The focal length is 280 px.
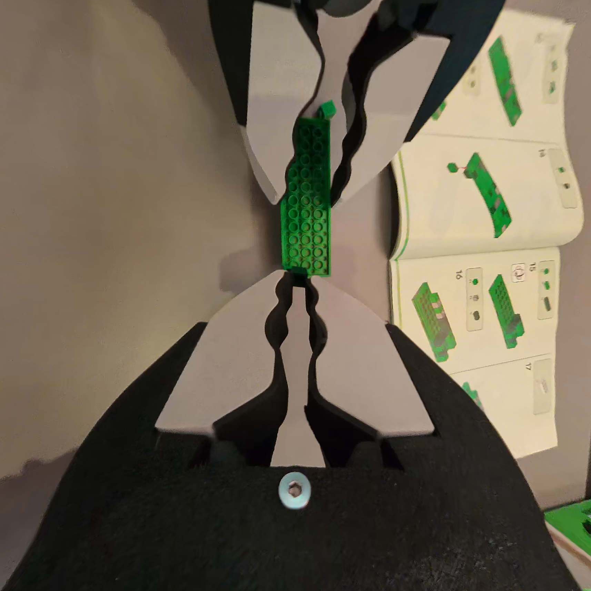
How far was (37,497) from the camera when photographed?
17.1 centimetres

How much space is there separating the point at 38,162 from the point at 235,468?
202 mm

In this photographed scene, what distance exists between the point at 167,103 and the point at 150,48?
0.031 m

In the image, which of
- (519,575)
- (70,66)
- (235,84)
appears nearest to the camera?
(519,575)

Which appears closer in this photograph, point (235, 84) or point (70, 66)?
point (235, 84)

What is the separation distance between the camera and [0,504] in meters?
0.167

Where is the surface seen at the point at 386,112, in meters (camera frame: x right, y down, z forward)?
(0.040, -0.080, 0.122)

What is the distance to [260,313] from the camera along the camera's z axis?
0.324ft

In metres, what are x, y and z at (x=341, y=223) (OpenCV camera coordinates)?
(0.035, -0.053, 0.207)

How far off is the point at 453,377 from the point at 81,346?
0.280 meters

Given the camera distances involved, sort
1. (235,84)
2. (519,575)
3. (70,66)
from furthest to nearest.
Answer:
(70,66), (235,84), (519,575)

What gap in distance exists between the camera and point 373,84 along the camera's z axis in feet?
0.367

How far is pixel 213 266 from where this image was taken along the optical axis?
0.615 feet

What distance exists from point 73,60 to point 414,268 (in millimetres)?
256

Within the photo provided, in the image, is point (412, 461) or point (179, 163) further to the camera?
point (179, 163)

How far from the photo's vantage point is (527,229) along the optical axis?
0.742 ft

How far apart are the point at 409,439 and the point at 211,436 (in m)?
0.044

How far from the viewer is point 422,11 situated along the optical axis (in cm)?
9.8

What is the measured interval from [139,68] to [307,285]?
17.2cm

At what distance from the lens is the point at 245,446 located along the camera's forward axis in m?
0.072

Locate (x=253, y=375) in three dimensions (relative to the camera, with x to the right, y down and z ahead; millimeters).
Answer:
(-11, 22, 76)

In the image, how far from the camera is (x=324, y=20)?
0.630 feet

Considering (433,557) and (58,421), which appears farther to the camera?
(58,421)
